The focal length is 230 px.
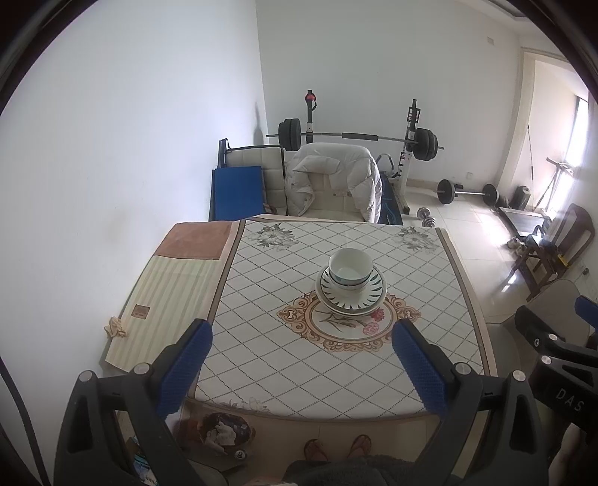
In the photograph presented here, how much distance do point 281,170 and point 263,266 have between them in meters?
0.815

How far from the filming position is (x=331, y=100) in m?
1.897

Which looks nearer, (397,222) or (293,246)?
(293,246)

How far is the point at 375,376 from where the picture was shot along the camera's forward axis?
1.567 feet

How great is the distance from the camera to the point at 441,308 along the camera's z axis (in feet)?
1.922

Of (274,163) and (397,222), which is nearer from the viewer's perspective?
(274,163)

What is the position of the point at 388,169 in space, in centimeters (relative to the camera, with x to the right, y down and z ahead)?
(95.5, -91.6, 223.4)

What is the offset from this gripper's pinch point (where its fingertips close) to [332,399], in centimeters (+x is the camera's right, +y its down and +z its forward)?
(7.3, 29.8, 31.7)

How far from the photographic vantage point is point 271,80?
180.7 centimetres

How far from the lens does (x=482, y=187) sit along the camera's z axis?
221.8cm

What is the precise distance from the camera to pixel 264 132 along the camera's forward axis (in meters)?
2.136

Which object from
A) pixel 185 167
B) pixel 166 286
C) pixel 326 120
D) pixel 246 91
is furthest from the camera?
pixel 326 120

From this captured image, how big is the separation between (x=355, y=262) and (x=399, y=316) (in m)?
0.202

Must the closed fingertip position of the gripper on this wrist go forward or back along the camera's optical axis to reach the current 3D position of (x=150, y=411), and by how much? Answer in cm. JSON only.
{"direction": "back", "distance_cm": 7.8}

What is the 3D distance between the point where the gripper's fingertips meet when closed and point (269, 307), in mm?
526

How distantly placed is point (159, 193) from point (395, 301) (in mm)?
964

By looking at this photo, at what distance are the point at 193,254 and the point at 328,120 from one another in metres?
1.990

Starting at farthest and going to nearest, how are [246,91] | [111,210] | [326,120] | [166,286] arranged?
[326,120] > [246,91] > [166,286] > [111,210]

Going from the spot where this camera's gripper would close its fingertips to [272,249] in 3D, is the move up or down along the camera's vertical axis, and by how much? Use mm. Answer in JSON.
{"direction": "up", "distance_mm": 53}

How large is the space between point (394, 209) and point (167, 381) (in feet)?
6.655

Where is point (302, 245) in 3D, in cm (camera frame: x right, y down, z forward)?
(0.8, -3.4, 80.1)

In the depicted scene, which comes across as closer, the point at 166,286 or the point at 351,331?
the point at 351,331

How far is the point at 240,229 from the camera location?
2.885ft

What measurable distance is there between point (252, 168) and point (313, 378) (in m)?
1.186

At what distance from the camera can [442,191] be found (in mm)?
2135

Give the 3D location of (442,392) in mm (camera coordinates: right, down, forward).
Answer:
(57, 55, 66)

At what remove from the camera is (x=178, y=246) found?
831 millimetres
